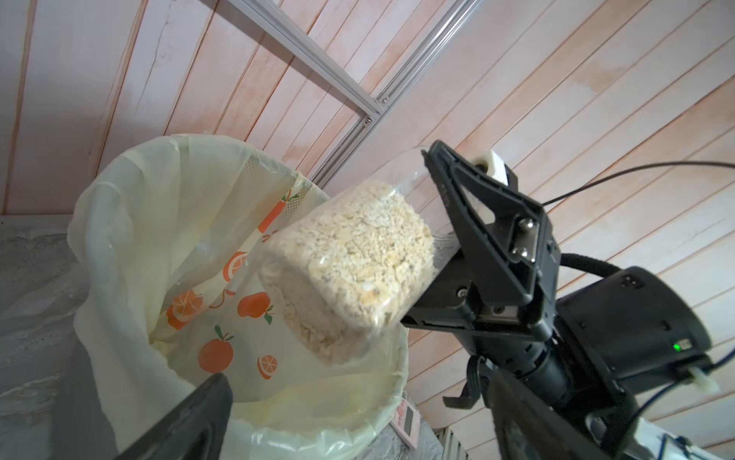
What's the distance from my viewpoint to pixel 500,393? 84 mm.
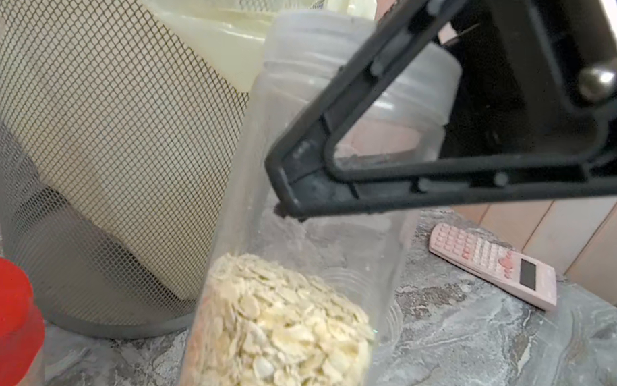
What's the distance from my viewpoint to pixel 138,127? 260 mm.
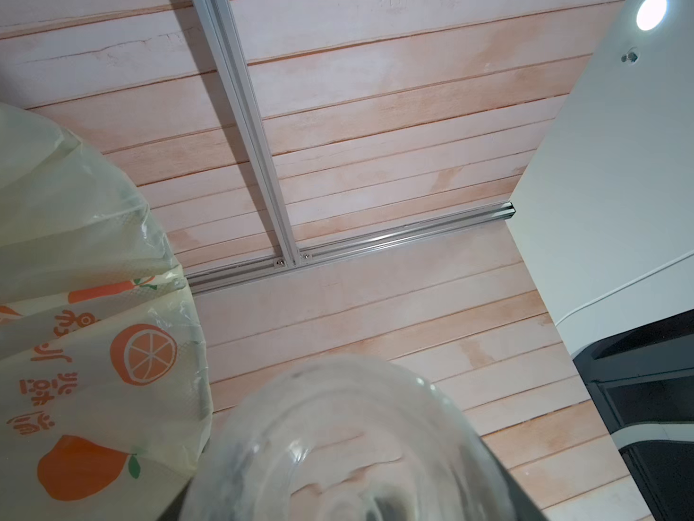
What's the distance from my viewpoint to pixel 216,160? 494 mm.
